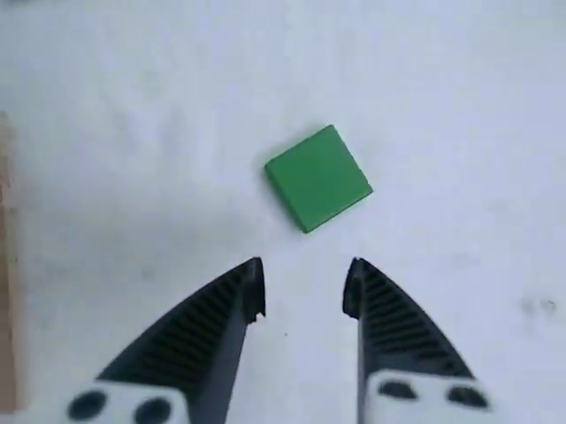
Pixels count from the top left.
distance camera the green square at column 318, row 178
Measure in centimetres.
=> around 17.4 cm
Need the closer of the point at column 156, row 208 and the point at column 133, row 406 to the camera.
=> the point at column 133, row 406
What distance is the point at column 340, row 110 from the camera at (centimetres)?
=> around 18.2 cm
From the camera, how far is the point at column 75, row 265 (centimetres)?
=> around 17.0 cm
